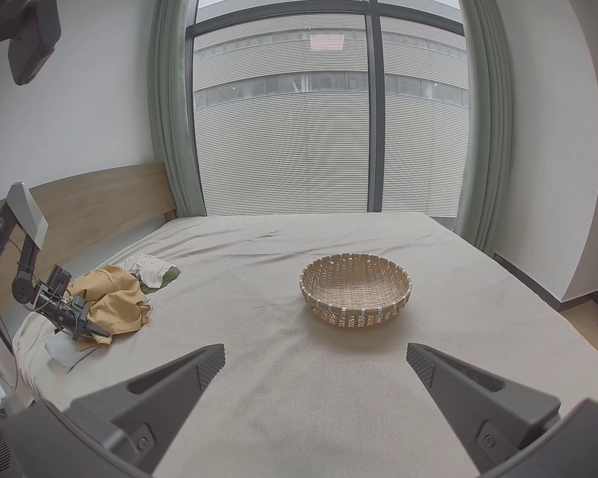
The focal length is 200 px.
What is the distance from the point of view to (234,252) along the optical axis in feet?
2.721

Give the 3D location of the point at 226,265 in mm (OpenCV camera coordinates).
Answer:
(-280, 99, 733)

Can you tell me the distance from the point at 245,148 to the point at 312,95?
626 mm

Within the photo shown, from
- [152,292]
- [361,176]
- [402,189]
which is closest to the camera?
[152,292]

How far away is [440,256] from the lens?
0.669 m

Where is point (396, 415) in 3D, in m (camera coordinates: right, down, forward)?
(0.145, 0.270, 0.212)

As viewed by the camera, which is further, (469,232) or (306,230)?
(469,232)

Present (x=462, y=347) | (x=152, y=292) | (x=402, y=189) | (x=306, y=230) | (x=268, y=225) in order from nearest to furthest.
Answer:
(x=462, y=347) < (x=152, y=292) < (x=306, y=230) < (x=268, y=225) < (x=402, y=189)

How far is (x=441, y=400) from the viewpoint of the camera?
5.4 cm

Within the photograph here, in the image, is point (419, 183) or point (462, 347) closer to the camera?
point (462, 347)

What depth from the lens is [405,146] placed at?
1189 millimetres

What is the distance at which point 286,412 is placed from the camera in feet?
0.817

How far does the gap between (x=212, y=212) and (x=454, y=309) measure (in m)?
1.712

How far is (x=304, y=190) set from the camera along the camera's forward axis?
4.872ft

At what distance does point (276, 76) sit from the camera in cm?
121.1

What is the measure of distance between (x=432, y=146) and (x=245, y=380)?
5.365 ft

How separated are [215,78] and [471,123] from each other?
1940mm

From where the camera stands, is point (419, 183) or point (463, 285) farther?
point (419, 183)

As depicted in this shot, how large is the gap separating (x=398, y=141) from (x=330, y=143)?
1.593ft

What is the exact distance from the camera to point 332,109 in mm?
1262

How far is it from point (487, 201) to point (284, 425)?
5.729 feet

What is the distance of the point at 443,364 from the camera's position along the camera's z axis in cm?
5.9

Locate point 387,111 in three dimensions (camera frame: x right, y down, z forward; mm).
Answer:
(585, -874, 1128)
